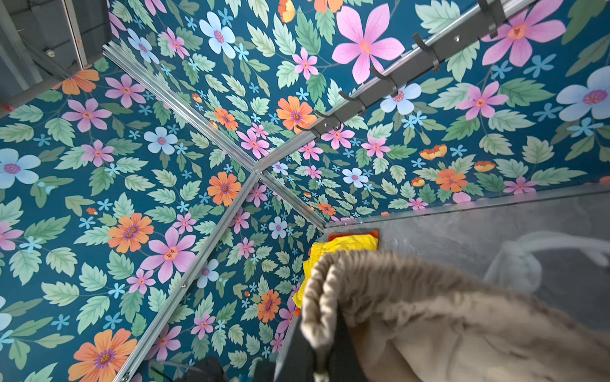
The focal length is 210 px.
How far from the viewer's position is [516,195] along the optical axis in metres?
0.513

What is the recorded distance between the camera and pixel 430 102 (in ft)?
1.445

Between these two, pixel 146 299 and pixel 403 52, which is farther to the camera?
pixel 146 299

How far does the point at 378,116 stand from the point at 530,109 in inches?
10.61

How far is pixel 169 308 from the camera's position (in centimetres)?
60.1

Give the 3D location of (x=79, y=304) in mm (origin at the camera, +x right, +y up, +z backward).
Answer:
(-585, -273, -521)

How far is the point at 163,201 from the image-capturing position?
0.669 metres

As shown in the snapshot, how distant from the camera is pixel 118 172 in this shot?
61.5cm

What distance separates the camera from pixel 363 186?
725 mm

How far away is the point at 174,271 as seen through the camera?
25.58 inches

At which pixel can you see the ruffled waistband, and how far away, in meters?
(333, 284), 0.083 meters

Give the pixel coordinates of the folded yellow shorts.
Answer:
(346, 246)

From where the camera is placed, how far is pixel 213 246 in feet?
2.319

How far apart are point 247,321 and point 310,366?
847 millimetres

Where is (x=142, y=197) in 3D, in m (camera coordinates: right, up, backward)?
(-0.529, -0.037, -0.637)

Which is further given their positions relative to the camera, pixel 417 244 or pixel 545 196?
pixel 417 244

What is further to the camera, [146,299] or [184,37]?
[146,299]

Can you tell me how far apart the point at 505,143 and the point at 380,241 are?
41.2cm

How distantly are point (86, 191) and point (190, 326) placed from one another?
0.458 meters
